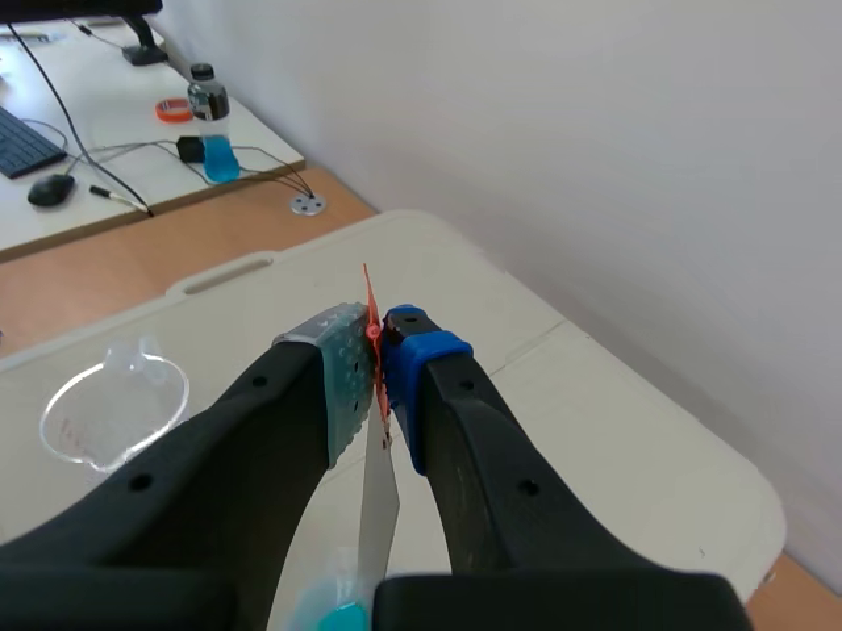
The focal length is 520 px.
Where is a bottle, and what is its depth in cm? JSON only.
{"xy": [205, 92], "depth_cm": 92.0}
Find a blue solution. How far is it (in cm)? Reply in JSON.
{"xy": [220, 161], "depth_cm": 103.7}
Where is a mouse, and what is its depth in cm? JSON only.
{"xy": [50, 189], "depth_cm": 94.8}
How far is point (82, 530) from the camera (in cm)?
5.5
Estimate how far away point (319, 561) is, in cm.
37.8
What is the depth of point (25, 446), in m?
0.414
